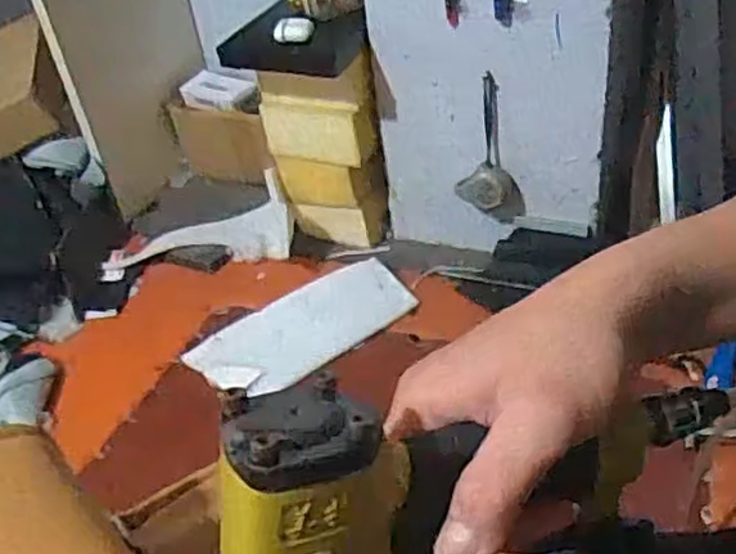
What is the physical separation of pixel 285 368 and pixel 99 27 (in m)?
0.68

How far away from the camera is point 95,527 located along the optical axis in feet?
1.06

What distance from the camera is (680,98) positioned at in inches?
41.44

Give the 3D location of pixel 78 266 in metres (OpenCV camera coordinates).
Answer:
(-0.404, -0.020, 1.222)

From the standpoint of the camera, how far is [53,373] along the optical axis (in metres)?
1.09

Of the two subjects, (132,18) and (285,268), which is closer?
(285,268)

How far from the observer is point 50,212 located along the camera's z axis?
1227 millimetres

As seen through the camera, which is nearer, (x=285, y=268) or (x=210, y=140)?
(x=285, y=268)

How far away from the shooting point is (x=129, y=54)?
4.623 feet

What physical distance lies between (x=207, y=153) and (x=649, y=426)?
3.650 feet

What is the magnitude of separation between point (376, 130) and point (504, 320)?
2.660ft

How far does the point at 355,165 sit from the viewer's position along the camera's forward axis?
1111 mm

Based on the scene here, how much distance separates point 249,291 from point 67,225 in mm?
282

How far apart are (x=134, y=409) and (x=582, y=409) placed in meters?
0.88

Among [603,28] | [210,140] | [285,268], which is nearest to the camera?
[603,28]

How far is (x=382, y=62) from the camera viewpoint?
3.412ft

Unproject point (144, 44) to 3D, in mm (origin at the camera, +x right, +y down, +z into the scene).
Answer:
(-364, -394, 1375)

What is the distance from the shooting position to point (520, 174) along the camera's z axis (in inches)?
42.12

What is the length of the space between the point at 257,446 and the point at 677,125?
3.232 ft

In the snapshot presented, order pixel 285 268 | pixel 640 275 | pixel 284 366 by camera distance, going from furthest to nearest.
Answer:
1. pixel 285 268
2. pixel 284 366
3. pixel 640 275

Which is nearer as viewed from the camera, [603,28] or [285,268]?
[603,28]

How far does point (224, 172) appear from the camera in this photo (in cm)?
139.0

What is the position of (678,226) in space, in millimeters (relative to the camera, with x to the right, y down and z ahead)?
(140, -23, 338)
